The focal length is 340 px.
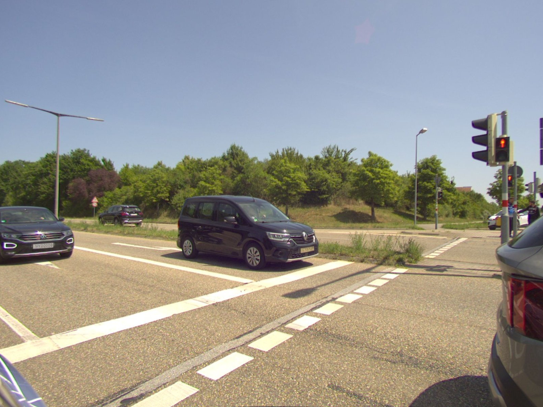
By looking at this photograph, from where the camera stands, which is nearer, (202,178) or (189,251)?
(189,251)

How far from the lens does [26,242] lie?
9147 mm

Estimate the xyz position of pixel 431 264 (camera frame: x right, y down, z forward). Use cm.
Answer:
(401, 148, 845)

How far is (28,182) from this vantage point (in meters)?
72.3

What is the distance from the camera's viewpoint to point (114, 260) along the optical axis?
31.2 feet

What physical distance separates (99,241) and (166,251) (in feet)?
18.1

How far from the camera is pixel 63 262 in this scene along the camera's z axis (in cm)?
933

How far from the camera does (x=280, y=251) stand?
7628mm

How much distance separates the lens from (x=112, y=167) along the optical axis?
62.5 meters

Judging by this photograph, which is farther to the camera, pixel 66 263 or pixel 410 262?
pixel 66 263

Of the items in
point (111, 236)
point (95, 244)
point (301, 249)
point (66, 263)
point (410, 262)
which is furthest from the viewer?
point (111, 236)

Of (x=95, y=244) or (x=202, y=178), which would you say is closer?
(x=95, y=244)

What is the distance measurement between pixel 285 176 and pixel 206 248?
25.4 meters

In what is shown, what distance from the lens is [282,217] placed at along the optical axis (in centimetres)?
935

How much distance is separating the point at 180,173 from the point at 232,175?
10082 millimetres

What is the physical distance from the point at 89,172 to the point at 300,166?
1581 inches

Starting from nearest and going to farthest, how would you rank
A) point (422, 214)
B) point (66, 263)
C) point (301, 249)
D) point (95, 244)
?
1. point (301, 249)
2. point (66, 263)
3. point (95, 244)
4. point (422, 214)

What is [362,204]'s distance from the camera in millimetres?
41137

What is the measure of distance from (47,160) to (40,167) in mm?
1946

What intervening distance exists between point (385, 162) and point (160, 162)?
4892cm

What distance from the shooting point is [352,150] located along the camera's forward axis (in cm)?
4623

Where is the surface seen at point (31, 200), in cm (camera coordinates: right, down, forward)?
(-5033, -65, 7161)

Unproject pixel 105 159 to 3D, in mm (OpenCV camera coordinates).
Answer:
(-30263, -7821, 62081)
